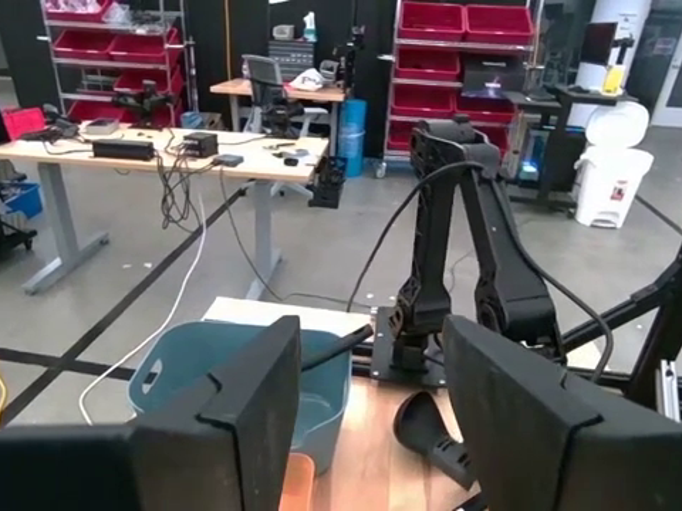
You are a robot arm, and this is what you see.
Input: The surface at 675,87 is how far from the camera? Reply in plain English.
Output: From the viewpoint of this photo, the surface at 675,87 is 510.1 cm away.
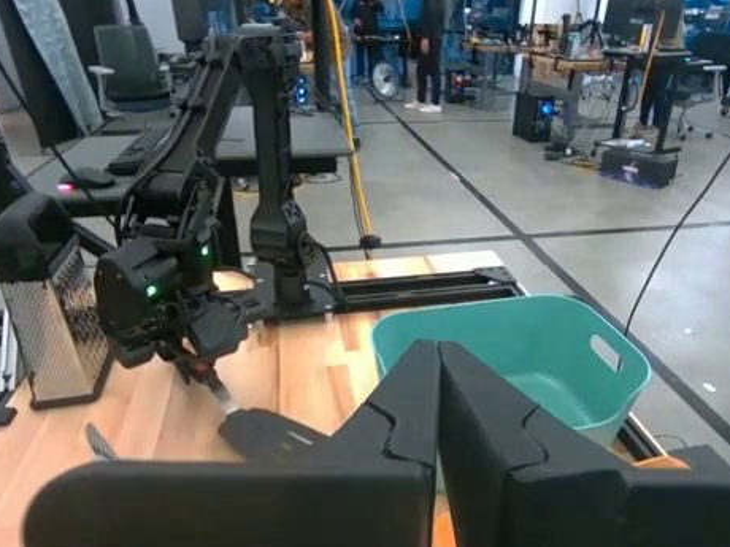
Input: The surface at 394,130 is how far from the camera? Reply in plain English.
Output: From the viewpoint of this photo, the surface at 394,130 is 571.1 cm away.
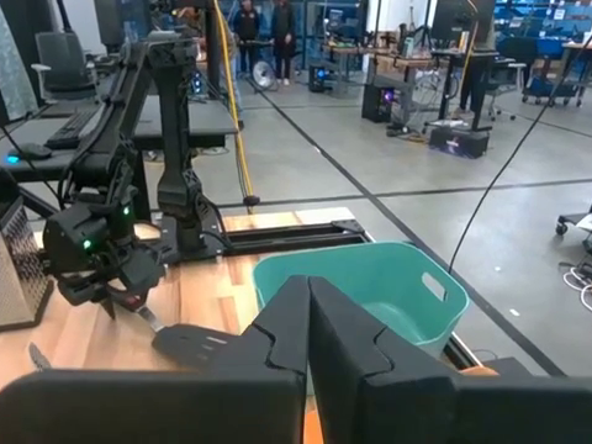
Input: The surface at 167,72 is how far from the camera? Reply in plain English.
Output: From the viewpoint of this photo, the surface at 167,72 is 63.8 cm away.
